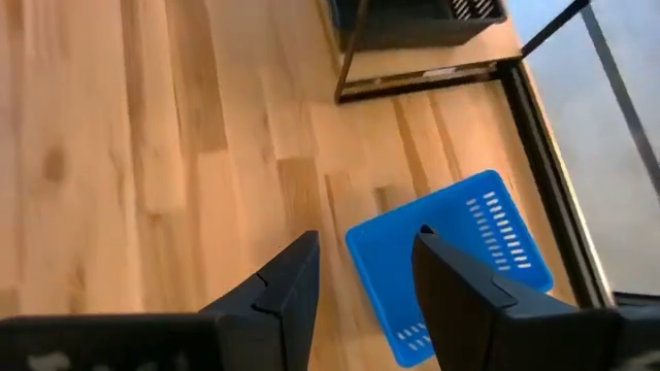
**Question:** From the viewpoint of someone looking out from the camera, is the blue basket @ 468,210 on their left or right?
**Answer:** right

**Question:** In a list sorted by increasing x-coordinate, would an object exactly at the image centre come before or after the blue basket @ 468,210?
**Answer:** before

